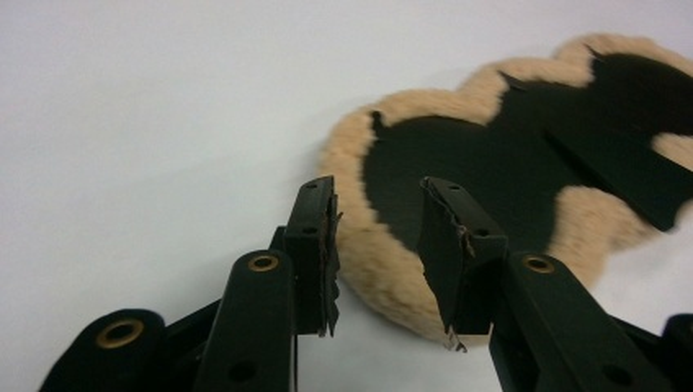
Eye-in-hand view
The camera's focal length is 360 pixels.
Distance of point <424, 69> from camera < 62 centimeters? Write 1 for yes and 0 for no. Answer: 1
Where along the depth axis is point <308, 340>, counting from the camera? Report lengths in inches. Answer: It's 5.5 inches away.
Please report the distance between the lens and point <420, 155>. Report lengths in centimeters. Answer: Roughly 17.0 centimeters from the viewpoint.
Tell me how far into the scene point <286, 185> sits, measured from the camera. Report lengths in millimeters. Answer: Close to 182 millimeters.
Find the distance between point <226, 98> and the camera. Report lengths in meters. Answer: The depth is 0.216 meters.
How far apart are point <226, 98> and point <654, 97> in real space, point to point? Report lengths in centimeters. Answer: It's about 26.6 centimeters.
